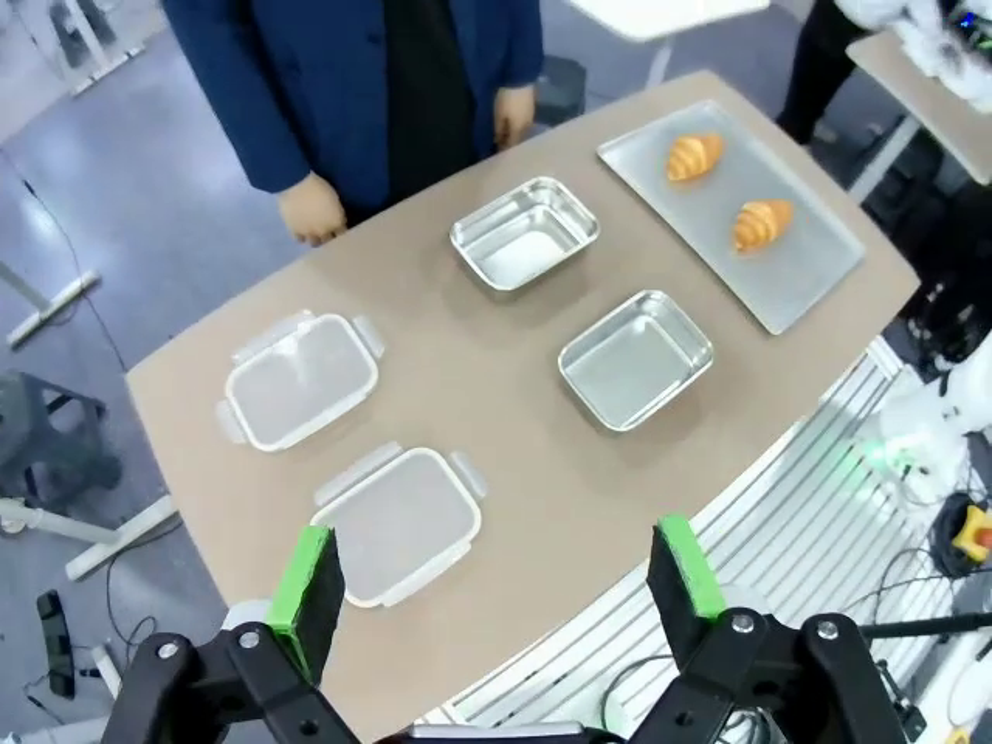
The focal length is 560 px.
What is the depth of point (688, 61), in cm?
233.5
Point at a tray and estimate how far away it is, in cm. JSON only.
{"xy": [783, 279], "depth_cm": 79.0}
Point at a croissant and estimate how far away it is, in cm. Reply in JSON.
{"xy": [693, 154], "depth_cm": 81.8}
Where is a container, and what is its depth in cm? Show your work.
Position in the image: (524, 233)
Opposite edges: (470, 266), (579, 201)
Size in the image = √((579 − 470)² + (266 − 201)²) = 127 px
True size ≈ 18.0 cm
Depth = focal length × true size ÷ size in the image = 560 × 18.0 ÷ 127 = 79.4 cm
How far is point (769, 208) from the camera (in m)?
0.779
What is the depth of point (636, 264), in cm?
78.7
